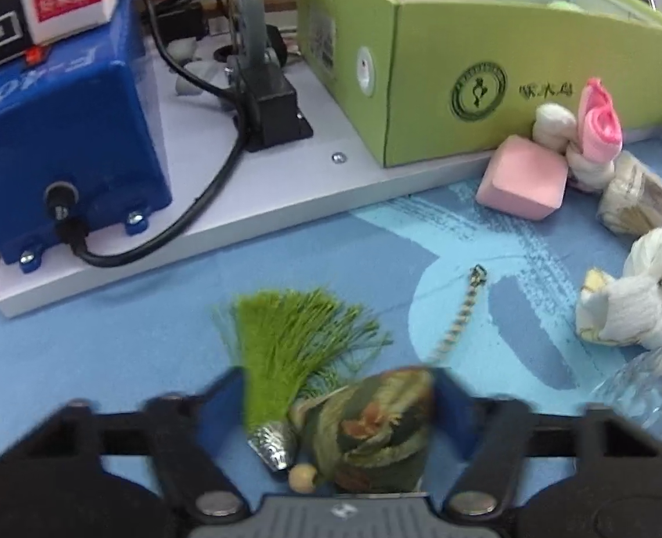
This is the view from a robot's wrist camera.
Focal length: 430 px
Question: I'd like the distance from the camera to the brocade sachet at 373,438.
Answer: 11.0cm

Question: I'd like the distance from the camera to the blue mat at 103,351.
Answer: 16.6cm

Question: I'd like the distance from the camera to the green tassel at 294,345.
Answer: 16.8cm

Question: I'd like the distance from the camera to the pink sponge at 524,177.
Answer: 20.3cm

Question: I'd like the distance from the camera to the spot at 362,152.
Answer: 22.4cm

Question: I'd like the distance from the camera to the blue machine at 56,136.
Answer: 14.7cm

